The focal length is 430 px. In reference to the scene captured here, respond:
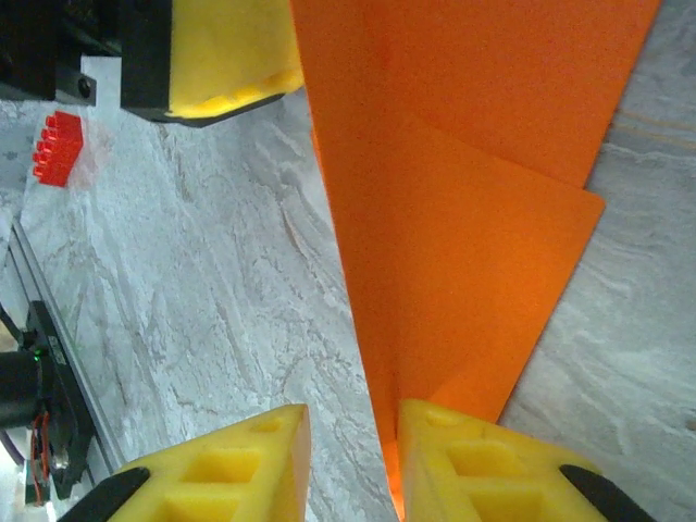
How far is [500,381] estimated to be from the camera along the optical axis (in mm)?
102

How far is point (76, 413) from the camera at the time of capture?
303 millimetres

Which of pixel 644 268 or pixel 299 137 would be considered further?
pixel 299 137

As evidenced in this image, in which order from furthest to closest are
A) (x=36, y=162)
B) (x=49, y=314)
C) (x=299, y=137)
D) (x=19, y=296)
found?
(x=19, y=296)
(x=49, y=314)
(x=36, y=162)
(x=299, y=137)

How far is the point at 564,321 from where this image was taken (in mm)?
94

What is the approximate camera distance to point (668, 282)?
82 mm

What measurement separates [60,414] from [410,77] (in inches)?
13.96

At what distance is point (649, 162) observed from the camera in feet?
0.280

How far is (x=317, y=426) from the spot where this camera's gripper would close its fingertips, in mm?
57

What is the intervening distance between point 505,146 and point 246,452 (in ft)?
0.286

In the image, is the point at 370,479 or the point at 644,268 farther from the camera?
the point at 370,479

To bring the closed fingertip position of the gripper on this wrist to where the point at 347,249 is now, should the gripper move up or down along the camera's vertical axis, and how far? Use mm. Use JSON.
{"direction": "up", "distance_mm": 39}

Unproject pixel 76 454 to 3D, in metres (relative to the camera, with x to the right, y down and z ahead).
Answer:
(-0.196, 0.138, 0.302)

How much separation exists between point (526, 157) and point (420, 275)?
0.039 metres

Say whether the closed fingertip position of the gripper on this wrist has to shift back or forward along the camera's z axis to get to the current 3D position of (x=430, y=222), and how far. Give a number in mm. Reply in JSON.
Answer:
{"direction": "forward", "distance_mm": 20}

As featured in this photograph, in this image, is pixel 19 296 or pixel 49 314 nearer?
pixel 49 314

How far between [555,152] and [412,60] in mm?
48

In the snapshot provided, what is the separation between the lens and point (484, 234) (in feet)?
0.341

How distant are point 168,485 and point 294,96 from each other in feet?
0.471

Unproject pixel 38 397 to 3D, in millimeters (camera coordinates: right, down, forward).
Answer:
(-250, 109, 337)

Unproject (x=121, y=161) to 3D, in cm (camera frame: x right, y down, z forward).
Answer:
(-15.9, -7.0, 29.4)

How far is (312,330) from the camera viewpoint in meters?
0.150

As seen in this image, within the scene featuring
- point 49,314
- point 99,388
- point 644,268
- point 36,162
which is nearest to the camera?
point 644,268

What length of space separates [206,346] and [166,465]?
0.139 m

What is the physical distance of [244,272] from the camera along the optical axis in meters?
0.181

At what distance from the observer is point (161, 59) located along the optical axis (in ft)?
0.417

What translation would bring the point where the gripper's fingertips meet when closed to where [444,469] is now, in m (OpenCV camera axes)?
(0.013, -0.004, -0.030)
